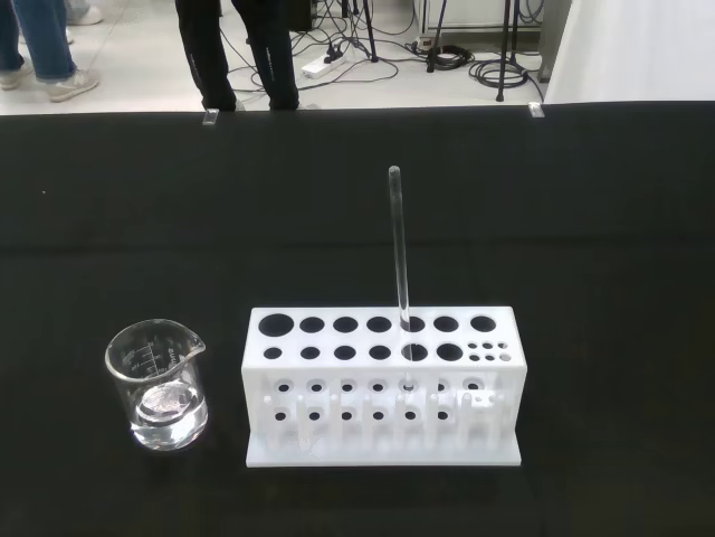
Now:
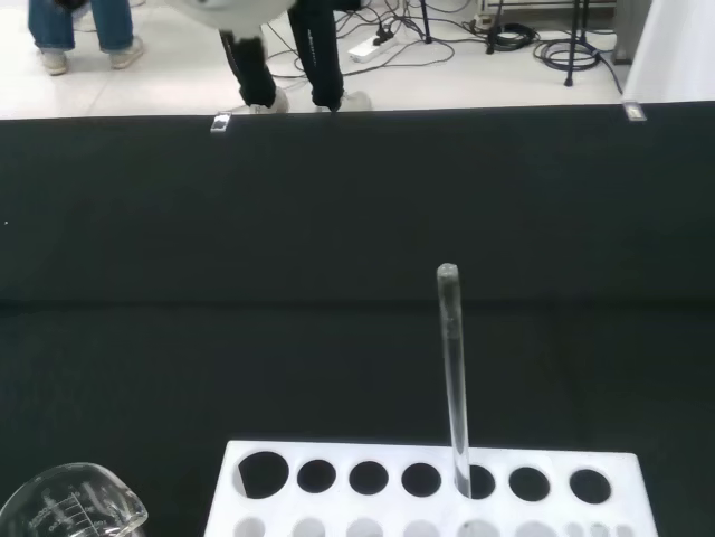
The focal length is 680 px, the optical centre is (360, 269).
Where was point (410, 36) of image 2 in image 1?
[358, 55]
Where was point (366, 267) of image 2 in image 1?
[334, 220]
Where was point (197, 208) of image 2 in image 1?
[199, 181]
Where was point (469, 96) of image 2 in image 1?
hidden
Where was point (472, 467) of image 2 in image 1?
[410, 317]
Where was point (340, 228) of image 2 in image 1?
[312, 194]
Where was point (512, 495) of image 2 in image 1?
[435, 329]
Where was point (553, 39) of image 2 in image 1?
[486, 60]
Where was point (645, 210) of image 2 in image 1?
[538, 180]
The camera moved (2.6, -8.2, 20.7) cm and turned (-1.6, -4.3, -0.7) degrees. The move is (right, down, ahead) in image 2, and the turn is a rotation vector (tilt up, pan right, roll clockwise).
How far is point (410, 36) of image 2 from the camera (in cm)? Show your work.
Same point in image 1: (358, 55)
Lens distortion: small
With the camera's turn undone = (358, 55) rotated by (1.6, 4.3, 0.7) degrees = (412, 34)
Parallax in x = 412 − 410 = 2 px, too small to triangulate
Depth ≈ 277.1 cm
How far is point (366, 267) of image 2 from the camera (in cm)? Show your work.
Same point in image 1: (334, 220)
Lens distortion: small
With the camera's turn undone = (334, 220) rotated by (1.6, 4.3, 0.7) degrees = (386, 201)
Parallax in y = 201 − 267 = -66 px
Pixels from centre = 201 − 269 = -68 px
Depth = (focal length × move down − pixels from centre × move ahead) ÷ parallax = (680 × (-8.2) − (-68) × 20.7) ÷ (-66) = (-5576 − (-1407.6)) ÷ (-66) = -4168.4 ÷ (-66) = 63.2 cm
